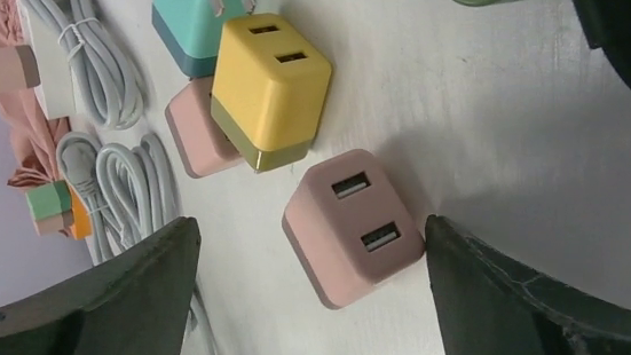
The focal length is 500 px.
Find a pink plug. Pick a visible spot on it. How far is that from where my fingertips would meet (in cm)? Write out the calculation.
Where the fingertips would meet: at (309, 224), depth ≈ 15.0 cm
Pink plug: at (348, 223), depth ≈ 14.5 cm
Forward = object depth - fingertip depth = 14.5 - 15.0 = -0.5 cm
Right of the fingertips ≈ 1.1 cm
Down from the fingertips ≈ -0.1 cm
Total distance = sqrt(forward^2 + right^2 + down^2) = sqrt((-0.5)^2 + 1.1^2 + (-0.1)^2) = 1.2 cm
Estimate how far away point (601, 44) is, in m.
0.086
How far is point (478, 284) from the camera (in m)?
0.100
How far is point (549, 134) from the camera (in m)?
0.117
